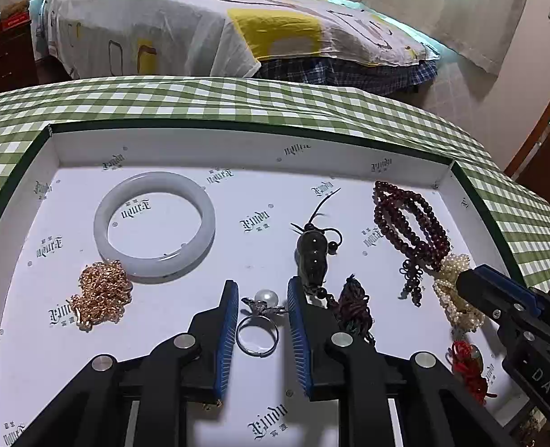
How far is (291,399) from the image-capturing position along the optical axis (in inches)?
4.09

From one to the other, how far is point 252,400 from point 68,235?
0.130 m

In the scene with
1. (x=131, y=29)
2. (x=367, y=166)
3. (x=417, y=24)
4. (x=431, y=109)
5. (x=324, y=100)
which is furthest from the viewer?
(x=431, y=109)

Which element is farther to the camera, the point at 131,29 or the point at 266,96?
the point at 131,29

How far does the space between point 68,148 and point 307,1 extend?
1.070 m

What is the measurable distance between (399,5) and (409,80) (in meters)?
0.539

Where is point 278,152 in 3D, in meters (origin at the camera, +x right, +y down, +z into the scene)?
(0.003, -0.048, 0.182)

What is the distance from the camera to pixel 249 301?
123 millimetres

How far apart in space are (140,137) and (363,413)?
0.179m

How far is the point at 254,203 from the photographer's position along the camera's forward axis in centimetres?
16.9

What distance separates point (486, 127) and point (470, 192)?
153.8cm

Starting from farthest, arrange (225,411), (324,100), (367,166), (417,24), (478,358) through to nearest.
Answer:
1. (417,24)
2. (324,100)
3. (367,166)
4. (478,358)
5. (225,411)

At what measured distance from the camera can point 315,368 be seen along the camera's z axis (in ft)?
0.222

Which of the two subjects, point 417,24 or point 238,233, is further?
point 417,24

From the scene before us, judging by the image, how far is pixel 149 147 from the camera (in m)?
0.162

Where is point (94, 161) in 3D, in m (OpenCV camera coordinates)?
(-0.125, -0.043, 0.159)

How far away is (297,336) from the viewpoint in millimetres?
85

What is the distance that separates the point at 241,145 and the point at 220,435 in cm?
16.3

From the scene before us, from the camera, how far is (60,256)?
4.57 inches

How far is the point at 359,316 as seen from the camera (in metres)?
0.127

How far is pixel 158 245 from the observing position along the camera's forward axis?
137 mm

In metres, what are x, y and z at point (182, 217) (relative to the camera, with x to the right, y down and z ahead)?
(-0.053, -0.003, 0.151)
